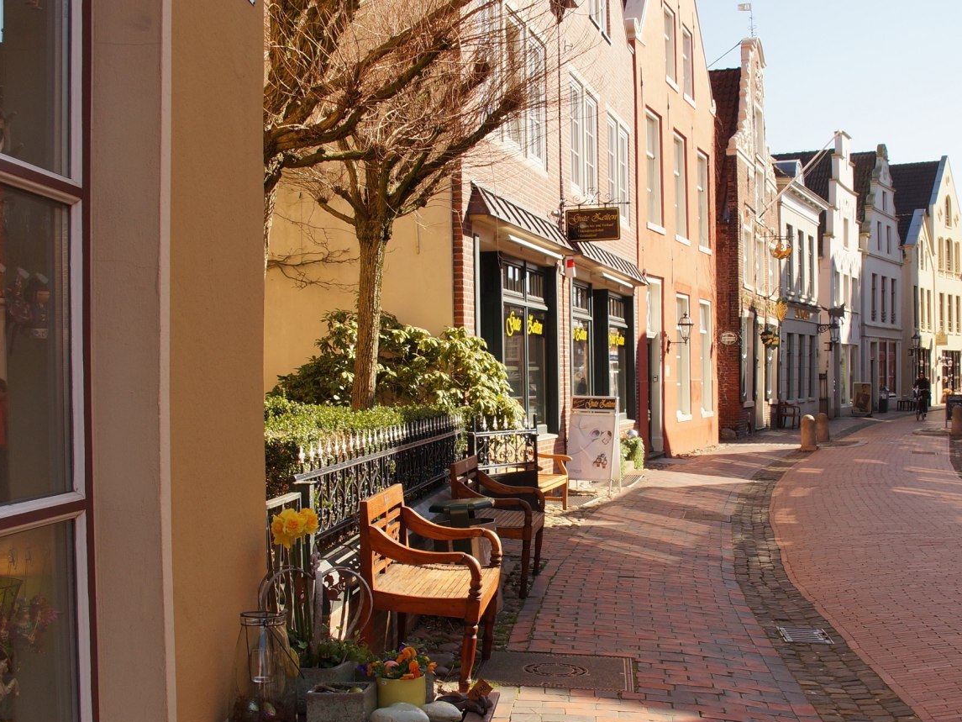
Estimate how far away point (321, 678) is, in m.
3.850
